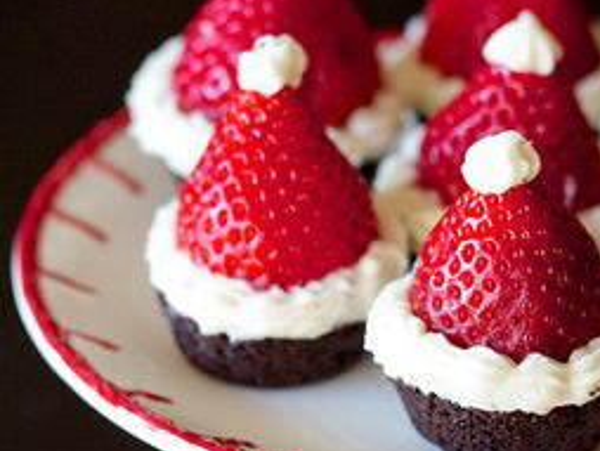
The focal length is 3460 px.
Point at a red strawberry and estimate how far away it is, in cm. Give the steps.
Position in the image: (272, 197)
Opposite edges: (256, 48), (303, 282)
Size in pixels = √((303 − 256)² + (282 − 48)²) = 239 px
Physical size ≈ 3.9 cm
Depth = focal length × physical size / size in pixels = 3460 × 3.9 / 239 = 56.5 cm
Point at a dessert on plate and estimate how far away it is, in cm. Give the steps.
Position in the image: (272, 237)
Opposite edges: (270, 383), (275, 36)
Size in pixels = √((275 − 270)² + (383 − 36)²) = 347 px
Physical size ≈ 5.8 cm
Depth = focal length × physical size / size in pixels = 3460 × 5.8 / 347 = 57.8 cm
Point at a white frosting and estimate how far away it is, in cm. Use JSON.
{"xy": [499, 369], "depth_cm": 54.4}
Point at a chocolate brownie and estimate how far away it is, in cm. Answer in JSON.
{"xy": [511, 430], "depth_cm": 55.0}
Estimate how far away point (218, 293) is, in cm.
57.4
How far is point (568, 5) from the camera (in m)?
0.65
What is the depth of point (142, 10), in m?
0.81
